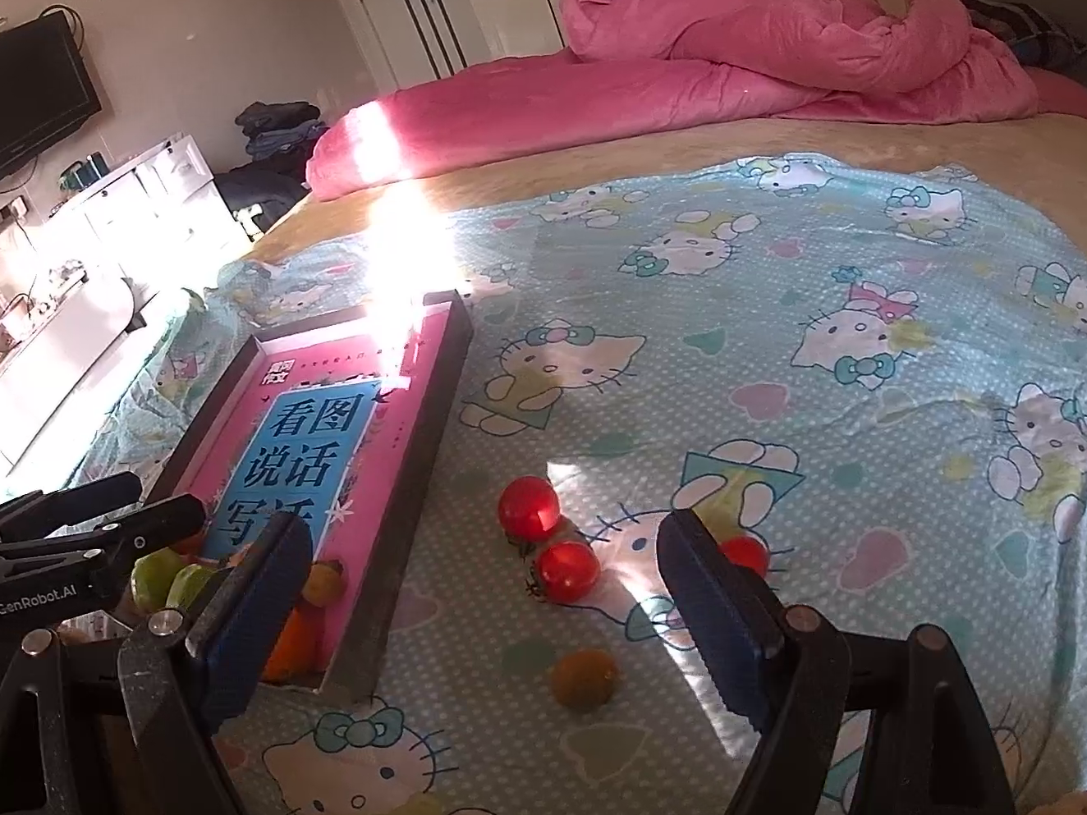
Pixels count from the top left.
[INFO] nearer item, the white furniture vs the cherry tomatoes: the cherry tomatoes
[INFO] one of the cherry tomatoes est. width: 0.031 metres
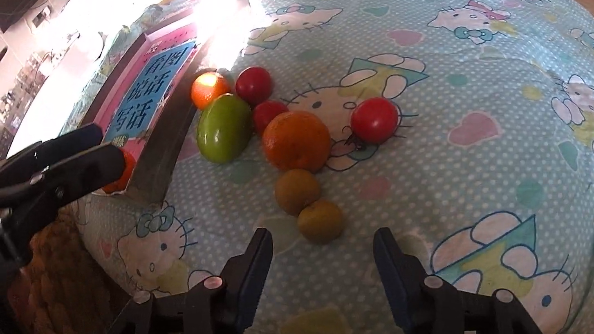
[INFO] nearer item, the small brownish-green fruit vs the green mango: the small brownish-green fruit
[INFO] the red tomato est. width: 0.030 metres
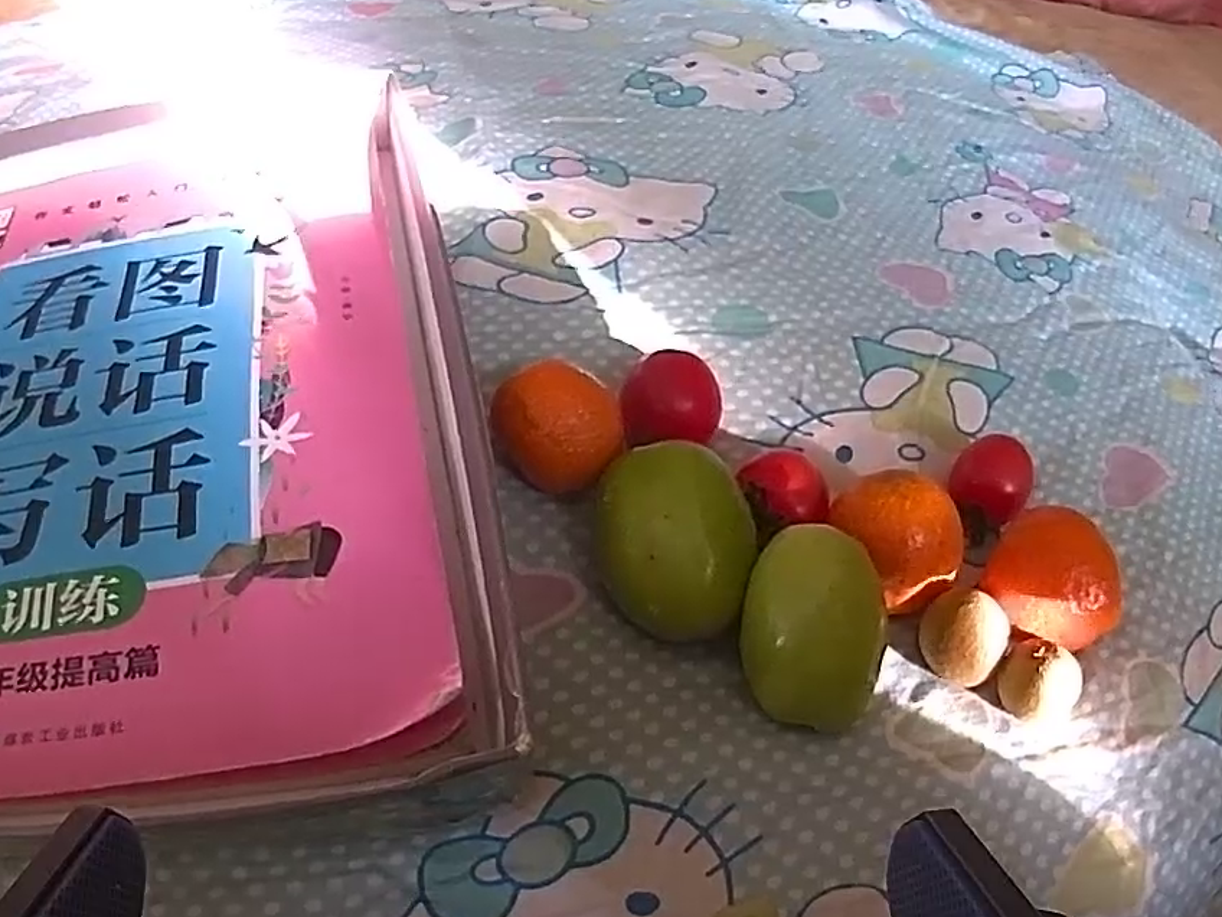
[INFO] the green fruit est. width: 0.042 metres
